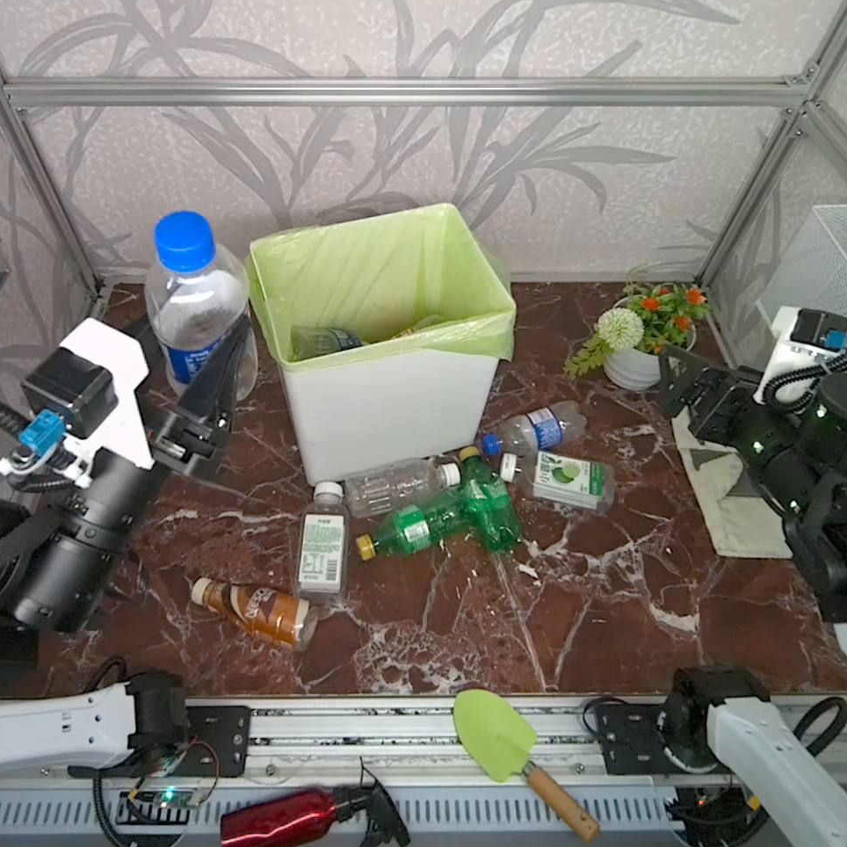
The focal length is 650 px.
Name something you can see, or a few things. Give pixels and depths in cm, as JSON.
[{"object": "green plastic soda bottle", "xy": [481, 512], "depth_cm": 89.3}, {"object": "brown tea bottle lying", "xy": [291, 619], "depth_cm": 78.6}, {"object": "green garden trowel", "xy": [502, 739], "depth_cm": 75.1}, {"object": "clear bottle white cap", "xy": [371, 495], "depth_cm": 90.1}, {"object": "aluminium frame crossbar", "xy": [20, 92], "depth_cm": 96.1}]
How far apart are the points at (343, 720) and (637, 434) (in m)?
0.60
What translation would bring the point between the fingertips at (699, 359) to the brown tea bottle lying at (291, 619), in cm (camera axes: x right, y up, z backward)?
-44.3, -32.0, -10.6
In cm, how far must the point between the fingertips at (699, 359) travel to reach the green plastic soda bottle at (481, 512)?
36.1
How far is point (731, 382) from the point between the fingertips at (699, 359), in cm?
10.9
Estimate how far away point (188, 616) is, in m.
0.85
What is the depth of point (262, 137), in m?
1.05
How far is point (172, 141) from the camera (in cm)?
105.7
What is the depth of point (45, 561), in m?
0.35
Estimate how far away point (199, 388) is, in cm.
37.5
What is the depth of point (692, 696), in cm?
67.2
